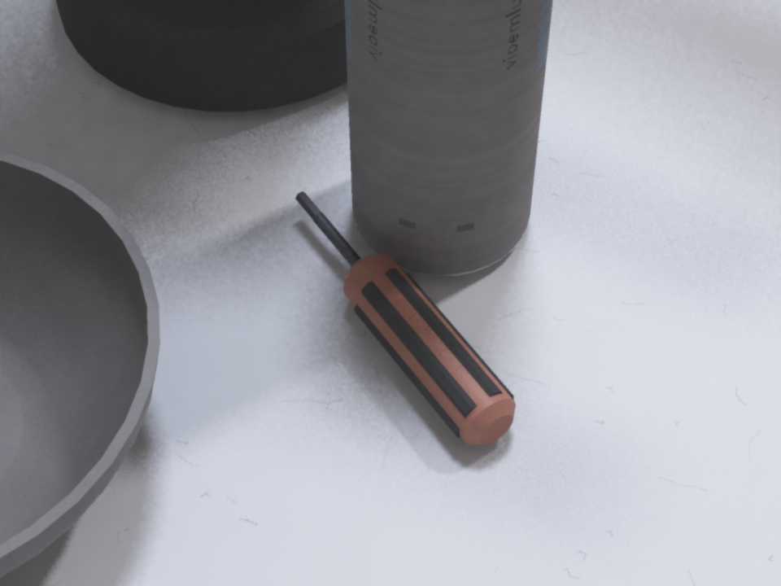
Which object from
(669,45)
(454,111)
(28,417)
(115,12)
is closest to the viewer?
(454,111)

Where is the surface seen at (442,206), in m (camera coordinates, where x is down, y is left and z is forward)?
(-0.024, -0.014, 0.420)

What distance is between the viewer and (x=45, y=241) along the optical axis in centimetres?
42.7

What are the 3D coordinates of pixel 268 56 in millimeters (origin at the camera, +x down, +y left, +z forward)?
(-72, 37, 467)

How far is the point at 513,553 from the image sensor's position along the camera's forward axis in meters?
0.396

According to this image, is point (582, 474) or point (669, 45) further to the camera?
point (669, 45)

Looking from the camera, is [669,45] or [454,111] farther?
[669,45]

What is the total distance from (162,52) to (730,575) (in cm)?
22.5

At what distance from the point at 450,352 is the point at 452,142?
5.6 cm

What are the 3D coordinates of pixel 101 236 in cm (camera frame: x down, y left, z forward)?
(-1.5, 7.7, 41.3)

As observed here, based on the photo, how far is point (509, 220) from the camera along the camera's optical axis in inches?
17.19

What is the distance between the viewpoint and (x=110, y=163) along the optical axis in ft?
1.564

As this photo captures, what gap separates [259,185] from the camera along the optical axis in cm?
47.1

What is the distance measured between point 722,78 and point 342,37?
0.407 feet

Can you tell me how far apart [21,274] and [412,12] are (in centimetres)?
14.1

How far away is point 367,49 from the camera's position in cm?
38.6

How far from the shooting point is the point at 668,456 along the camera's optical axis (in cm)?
41.3

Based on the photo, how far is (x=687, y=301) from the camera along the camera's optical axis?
0.444m

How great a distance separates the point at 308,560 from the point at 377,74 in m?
0.125

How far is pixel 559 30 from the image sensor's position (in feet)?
1.677

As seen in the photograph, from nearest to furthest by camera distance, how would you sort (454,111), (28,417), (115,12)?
1. (454,111)
2. (28,417)
3. (115,12)

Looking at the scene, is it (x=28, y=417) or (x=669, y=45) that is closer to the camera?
(x=28, y=417)
